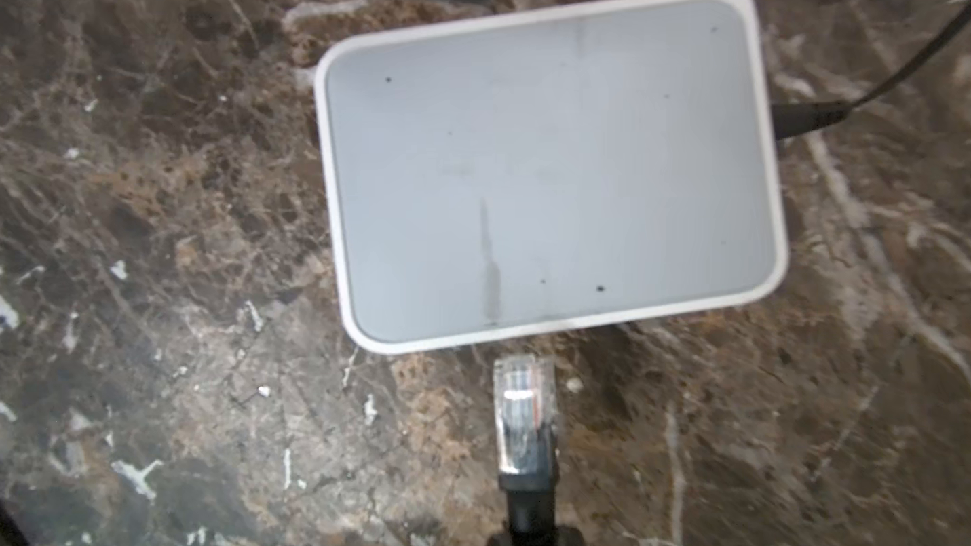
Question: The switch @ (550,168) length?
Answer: 0.11 m

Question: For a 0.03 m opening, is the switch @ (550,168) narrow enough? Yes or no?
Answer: No

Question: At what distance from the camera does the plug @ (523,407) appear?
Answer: 0.09 m

